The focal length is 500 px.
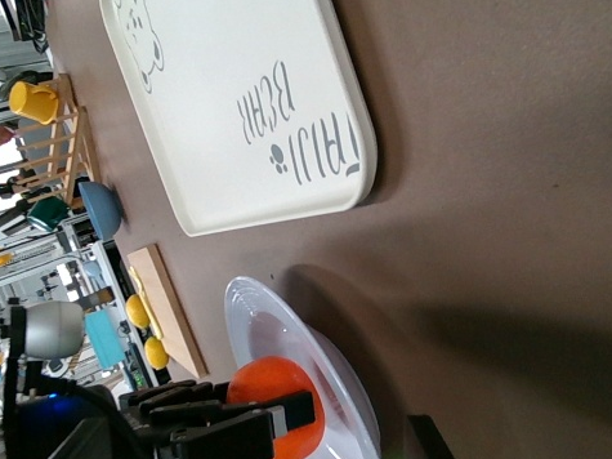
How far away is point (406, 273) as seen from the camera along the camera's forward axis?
0.243 metres

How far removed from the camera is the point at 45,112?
1.018 m

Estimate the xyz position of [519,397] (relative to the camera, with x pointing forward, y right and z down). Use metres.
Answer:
(0.204, 0.087, 0.069)

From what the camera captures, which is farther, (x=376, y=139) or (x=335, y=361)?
(x=335, y=361)

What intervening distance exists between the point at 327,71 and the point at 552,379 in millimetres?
160

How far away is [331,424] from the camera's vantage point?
1.238ft

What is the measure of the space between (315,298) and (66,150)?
1026 millimetres

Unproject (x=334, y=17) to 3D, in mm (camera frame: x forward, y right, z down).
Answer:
(215, 12, -91)

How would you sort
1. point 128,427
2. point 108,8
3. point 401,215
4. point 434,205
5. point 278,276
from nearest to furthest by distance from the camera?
1. point 434,205
2. point 401,215
3. point 128,427
4. point 278,276
5. point 108,8

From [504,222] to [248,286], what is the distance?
213 mm

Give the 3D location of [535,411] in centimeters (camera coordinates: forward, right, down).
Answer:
(19.9, 9.2, 7.3)

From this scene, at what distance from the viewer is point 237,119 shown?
1.131ft

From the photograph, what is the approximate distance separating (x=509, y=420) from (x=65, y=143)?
1.181 metres

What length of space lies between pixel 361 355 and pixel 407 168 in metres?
0.144

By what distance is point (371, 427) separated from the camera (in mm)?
285

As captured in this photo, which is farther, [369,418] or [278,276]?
[278,276]

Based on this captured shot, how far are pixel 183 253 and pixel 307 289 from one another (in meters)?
0.353

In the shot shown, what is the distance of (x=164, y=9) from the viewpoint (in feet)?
1.276

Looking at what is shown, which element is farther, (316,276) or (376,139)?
(316,276)

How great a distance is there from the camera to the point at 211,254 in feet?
1.775

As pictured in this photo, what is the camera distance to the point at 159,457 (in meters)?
0.284

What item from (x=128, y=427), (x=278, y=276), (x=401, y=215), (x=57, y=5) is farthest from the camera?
(x=57, y=5)

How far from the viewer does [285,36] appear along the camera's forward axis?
0.837ft
